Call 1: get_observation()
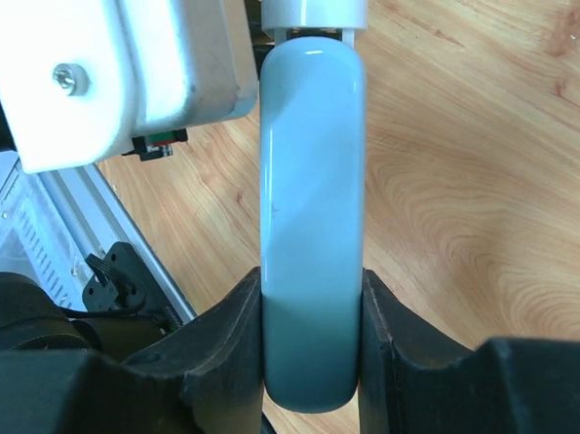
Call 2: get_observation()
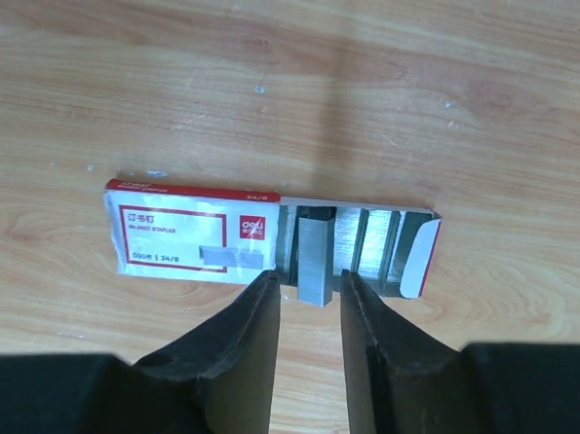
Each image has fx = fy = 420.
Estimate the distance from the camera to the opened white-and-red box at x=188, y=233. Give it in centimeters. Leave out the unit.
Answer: 16.5
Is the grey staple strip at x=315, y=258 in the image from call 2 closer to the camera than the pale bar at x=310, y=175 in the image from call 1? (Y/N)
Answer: N
